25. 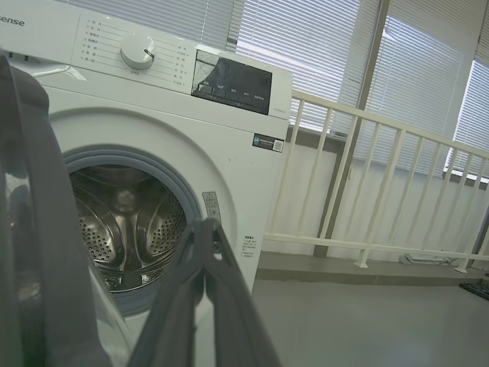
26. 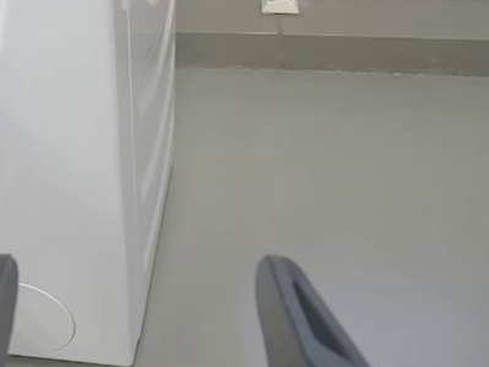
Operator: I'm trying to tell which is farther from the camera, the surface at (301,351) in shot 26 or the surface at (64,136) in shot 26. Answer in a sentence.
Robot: Of the two, the surface at (301,351) in shot 26 and the surface at (64,136) in shot 26, the farther is the surface at (64,136) in shot 26.
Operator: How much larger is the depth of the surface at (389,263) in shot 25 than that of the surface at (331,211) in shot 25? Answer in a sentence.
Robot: The camera's distance to the surface at (389,263) in shot 25 is greater than its distance to the surface at (331,211) in shot 25 by 0.26 m.
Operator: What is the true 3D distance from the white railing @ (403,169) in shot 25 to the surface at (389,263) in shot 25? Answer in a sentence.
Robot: The Euclidean distance from the white railing @ (403,169) in shot 25 to the surface at (389,263) in shot 25 measures 0.65 m.
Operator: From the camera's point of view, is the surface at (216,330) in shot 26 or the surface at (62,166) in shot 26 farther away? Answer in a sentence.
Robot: Of the surface at (62,166) in shot 26 and the surface at (216,330) in shot 26, the one with the larger depth is the surface at (216,330) in shot 26.
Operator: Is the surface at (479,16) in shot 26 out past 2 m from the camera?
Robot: No
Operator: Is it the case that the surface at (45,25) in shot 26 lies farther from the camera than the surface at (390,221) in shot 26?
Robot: No
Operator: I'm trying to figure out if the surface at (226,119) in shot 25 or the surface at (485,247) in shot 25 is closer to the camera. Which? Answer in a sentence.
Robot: Between the surface at (226,119) in shot 25 and the surface at (485,247) in shot 25, the lens is nearest to the surface at (226,119) in shot 25.
